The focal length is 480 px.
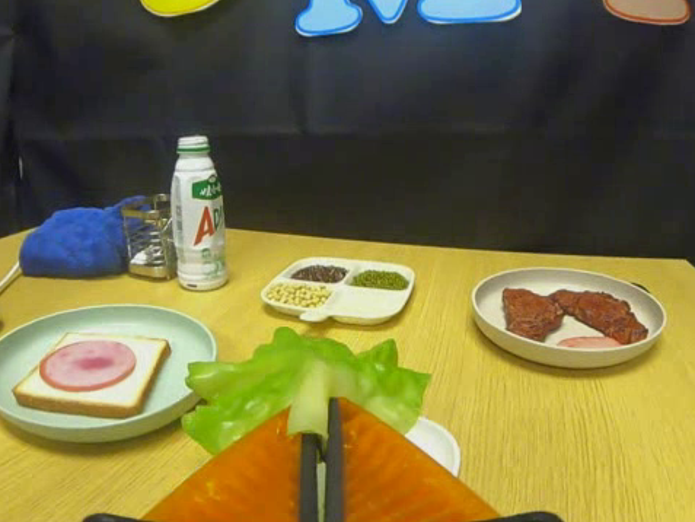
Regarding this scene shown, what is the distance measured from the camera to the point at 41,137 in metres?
0.952

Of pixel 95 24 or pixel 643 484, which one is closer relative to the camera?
pixel 643 484

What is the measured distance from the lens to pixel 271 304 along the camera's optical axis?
512mm

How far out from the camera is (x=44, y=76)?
0.897 metres

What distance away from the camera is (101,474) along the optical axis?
251 millimetres

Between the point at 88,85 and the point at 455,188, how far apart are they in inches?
31.69

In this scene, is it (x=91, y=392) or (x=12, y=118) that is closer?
(x=91, y=392)

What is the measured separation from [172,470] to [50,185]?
1008mm

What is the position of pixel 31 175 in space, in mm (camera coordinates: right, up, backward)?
(-801, 229, -1002)

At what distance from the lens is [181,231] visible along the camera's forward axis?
1.784ft

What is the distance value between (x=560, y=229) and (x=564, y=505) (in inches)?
20.97

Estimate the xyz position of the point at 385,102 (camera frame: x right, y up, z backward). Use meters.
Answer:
(0.059, 0.269, -0.675)

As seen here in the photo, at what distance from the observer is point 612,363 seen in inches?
14.36

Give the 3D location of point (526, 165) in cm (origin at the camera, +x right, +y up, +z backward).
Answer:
(26.3, 15.4, -65.0)

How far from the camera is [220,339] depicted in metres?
0.458

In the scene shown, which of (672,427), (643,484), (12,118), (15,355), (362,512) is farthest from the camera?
(12,118)

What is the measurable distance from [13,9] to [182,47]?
0.659m

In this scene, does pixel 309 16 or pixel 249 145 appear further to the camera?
pixel 249 145

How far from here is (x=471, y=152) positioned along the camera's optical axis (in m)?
0.666

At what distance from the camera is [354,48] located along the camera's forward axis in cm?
65.9

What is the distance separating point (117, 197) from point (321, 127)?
0.497m

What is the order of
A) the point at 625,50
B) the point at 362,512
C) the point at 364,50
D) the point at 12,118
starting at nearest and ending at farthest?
the point at 362,512 → the point at 625,50 → the point at 364,50 → the point at 12,118

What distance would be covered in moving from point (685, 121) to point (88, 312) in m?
0.821
